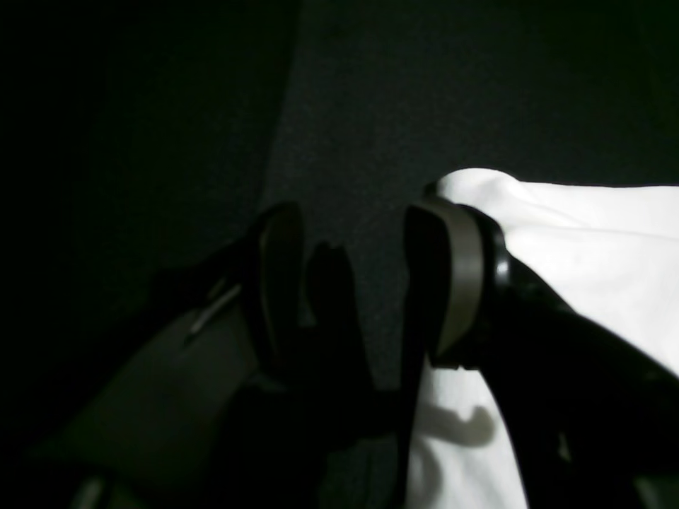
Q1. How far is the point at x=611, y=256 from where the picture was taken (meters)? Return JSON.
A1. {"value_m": 0.198}

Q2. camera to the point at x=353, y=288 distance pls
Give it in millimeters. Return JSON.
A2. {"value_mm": 206}

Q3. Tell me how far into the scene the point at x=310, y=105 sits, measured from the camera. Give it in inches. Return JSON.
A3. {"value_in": 9.6}

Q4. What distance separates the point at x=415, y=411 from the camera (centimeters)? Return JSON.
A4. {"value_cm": 18.4}

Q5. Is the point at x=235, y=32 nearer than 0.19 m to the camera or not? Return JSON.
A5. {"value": false}

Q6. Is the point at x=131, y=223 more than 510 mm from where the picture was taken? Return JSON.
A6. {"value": false}

